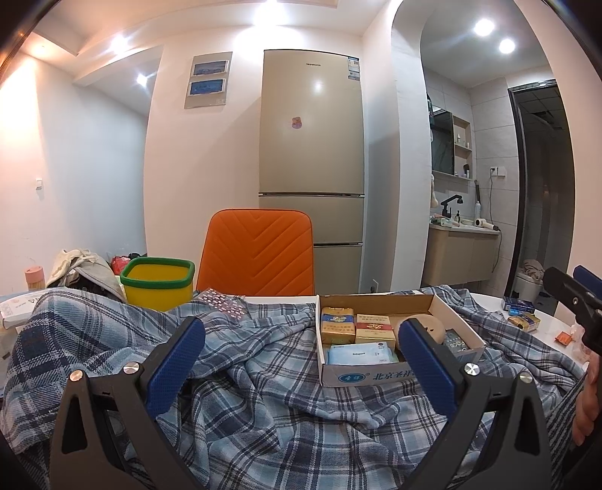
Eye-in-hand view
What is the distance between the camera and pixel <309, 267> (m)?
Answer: 0.66 meters
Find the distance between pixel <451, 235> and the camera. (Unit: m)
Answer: 1.26 meters
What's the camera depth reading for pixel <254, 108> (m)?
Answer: 1.36 meters
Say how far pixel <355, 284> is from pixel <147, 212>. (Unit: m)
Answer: 1.51 meters
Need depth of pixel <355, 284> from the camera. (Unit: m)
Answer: 1.20 meters
